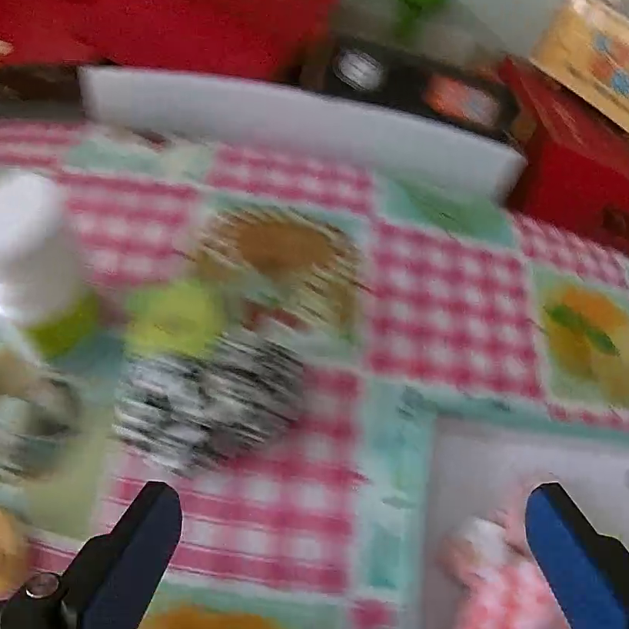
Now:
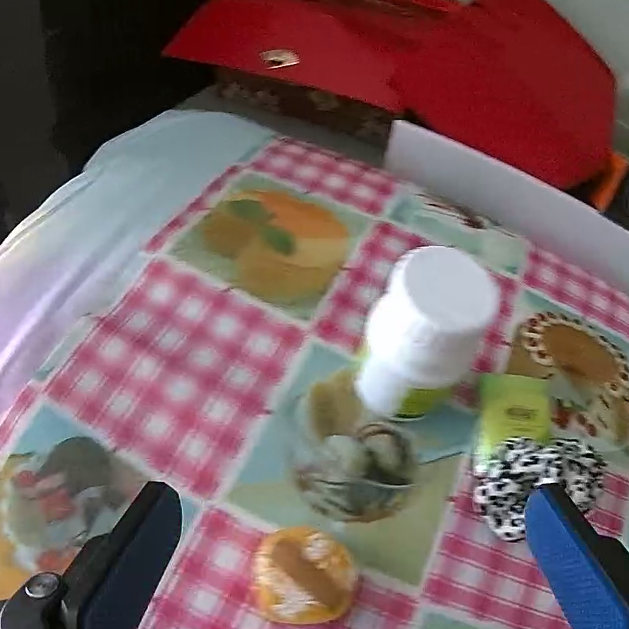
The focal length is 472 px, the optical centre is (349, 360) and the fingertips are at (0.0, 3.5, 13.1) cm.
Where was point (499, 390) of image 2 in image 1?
[152, 305]
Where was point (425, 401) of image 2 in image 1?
[62, 339]
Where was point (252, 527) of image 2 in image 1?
out of view
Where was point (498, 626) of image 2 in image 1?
[189, 576]
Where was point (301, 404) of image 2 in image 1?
out of view
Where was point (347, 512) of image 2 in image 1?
[16, 473]
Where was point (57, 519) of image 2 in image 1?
out of view
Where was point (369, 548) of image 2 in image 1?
[36, 507]
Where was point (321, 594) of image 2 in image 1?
out of view
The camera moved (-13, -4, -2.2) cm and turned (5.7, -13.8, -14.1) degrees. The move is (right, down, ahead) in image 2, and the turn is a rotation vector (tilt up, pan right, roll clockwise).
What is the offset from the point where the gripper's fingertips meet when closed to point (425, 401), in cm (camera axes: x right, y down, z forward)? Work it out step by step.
In image 1: (62, 339)
Lens distortion: too large to triangulate
Estimated depth ≈ 24.7 cm
Right of the camera = (x - centre x) × depth / focal length = (425 - 349) × 24.7 / 472 = 4.0 cm
Down from the camera = (y - centre y) × depth / focal length = (401 - 360) × 24.7 / 472 = 2.1 cm
Offset = (right, down, depth) - fingertips = (4.0, 2.1, 24.7) - (0.0, 3.5, 13.1) = (4.0, -1.4, 11.6) cm
Between the fingers? no
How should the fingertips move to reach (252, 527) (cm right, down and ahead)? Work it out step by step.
In image 1: out of view, so can't triangulate
Estimated depth ≈ 23.3 cm
Right of the camera ≈ -5.1 cm
Down from the camera ≈ 8.7 cm
Offset = (right, down, depth) - fingertips = (-5.1, 8.7, 23.3) - (0.0, 3.5, 13.1) = (-5.1, 5.2, 10.2) cm
Between the fingers? no
